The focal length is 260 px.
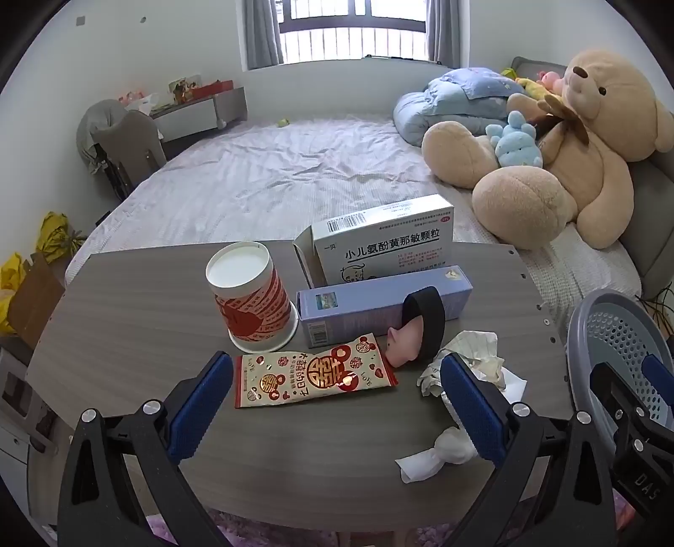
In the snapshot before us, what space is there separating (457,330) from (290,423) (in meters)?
0.17

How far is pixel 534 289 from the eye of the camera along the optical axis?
0.836 feet

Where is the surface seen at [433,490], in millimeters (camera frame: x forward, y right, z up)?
(132, 69, -152)

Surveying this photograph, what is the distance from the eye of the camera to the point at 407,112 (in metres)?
0.92

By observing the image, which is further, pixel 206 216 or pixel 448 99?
pixel 448 99

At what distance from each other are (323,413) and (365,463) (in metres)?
0.05

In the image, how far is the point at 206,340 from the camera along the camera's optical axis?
23.1cm

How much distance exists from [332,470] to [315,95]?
1.78m

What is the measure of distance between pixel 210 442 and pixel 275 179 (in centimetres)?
69.1

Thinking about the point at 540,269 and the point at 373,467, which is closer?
the point at 373,467

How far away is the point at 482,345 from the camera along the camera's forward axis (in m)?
0.17

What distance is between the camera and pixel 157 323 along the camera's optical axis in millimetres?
245

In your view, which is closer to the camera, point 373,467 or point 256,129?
point 373,467

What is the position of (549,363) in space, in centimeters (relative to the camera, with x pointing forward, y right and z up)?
(18.8, 21.6, -8.4)

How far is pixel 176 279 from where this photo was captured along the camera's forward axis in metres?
0.29

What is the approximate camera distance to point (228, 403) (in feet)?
0.61

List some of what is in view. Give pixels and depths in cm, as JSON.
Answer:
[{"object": "long pale-blue box", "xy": [371, 307], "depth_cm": 19.9}, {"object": "red-and-cream snack wrapper", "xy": [314, 381], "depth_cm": 18.5}, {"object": "pink pig toy", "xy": [405, 341], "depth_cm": 19.1}, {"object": "white medicine box", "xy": [379, 248], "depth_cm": 21.5}, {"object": "twisted wad", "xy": [442, 455], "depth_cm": 14.0}, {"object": "upside-down paper cup", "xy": [249, 295], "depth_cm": 17.9}]

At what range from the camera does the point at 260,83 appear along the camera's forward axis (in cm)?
126.2
